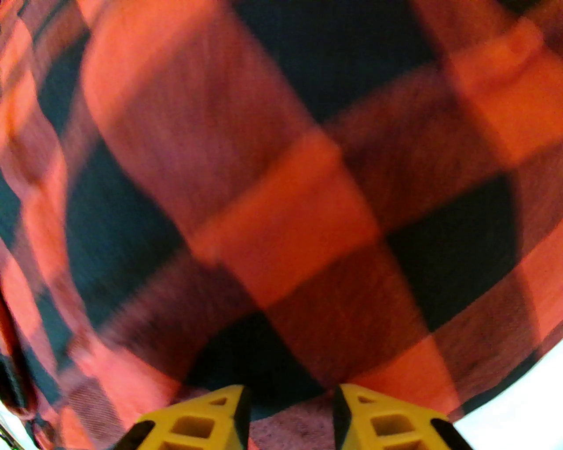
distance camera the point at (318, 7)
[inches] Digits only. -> 2.5
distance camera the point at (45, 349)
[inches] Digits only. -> 4.0
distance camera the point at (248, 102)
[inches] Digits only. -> 2.9
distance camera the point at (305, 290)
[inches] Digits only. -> 3.2
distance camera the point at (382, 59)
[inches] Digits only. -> 2.6
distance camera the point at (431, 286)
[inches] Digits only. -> 3.1
